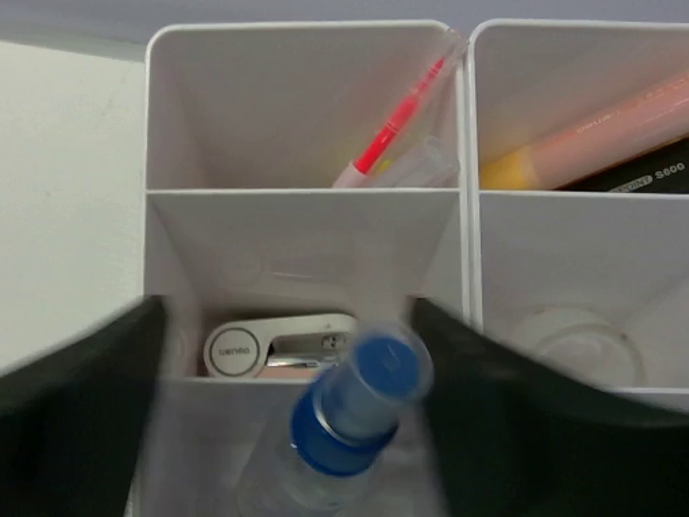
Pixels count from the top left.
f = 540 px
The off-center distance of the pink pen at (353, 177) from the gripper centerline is 2 cm to the right.
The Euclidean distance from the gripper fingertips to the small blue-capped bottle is 4 cm.
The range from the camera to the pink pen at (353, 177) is 18 cm.
